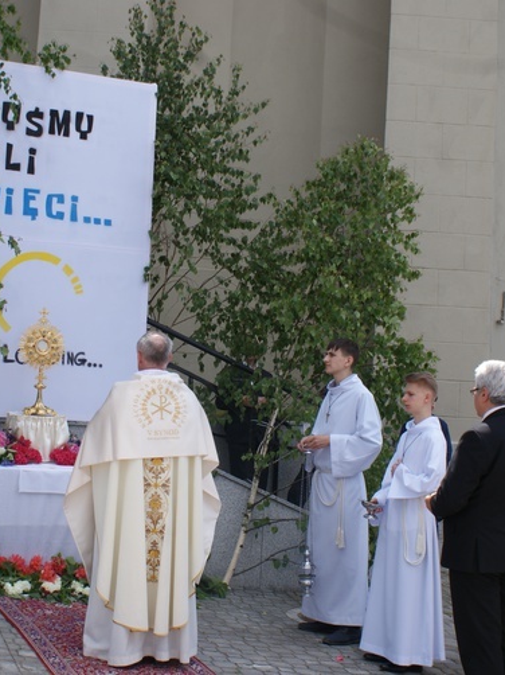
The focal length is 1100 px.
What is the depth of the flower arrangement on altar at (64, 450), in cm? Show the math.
Opposite edges: (50, 451), (78, 451)
Actual span ~ 19.6 cm
Span in the image = 78 - 50 = 28 px
Depth = focal length * actual span / span in the image = 1100 * 19.6 / 28 = 770.0 cm
